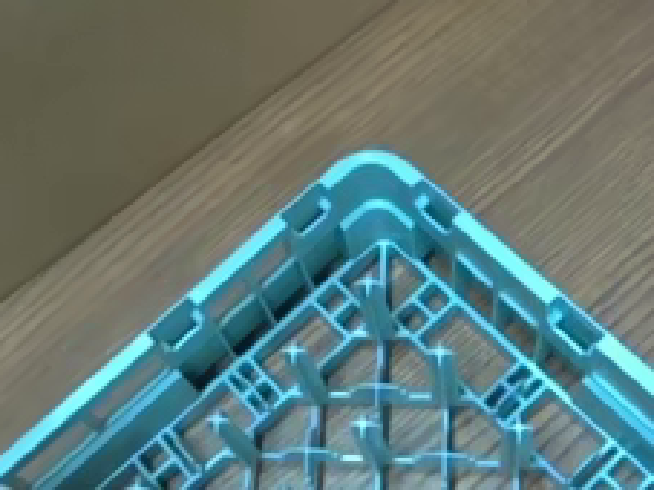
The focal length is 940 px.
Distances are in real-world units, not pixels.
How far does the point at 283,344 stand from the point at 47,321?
16.7cm

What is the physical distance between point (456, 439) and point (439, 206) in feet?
0.44

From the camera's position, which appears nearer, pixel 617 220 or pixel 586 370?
pixel 586 370

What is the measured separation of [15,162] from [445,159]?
27.4 cm

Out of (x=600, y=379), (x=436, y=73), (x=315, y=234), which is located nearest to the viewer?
(x=600, y=379)

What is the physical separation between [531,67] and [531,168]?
0.08 meters

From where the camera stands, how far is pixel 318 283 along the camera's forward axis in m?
0.59

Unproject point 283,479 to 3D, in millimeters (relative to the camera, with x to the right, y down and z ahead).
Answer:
(-26, 136, 543)

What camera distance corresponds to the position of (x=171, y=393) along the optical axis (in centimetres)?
53.5

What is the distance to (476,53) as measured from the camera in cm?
65.6

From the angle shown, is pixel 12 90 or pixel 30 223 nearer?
pixel 12 90

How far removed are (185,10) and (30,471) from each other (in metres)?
0.28

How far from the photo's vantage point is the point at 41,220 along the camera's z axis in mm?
600

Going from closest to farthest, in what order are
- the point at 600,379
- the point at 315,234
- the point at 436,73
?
the point at 600,379 < the point at 315,234 < the point at 436,73

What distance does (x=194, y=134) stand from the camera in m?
0.64

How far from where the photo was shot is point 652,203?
0.59m

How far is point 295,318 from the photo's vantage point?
575mm

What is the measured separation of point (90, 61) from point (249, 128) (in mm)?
156

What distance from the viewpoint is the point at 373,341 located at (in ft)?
1.87

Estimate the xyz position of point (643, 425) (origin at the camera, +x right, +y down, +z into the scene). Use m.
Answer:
(0.155, 0.089, 0.478)

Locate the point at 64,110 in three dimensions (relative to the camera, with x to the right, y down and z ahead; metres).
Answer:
(-0.157, -0.080, 0.546)

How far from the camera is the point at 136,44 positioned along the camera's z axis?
546 mm

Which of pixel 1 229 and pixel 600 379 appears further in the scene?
pixel 1 229
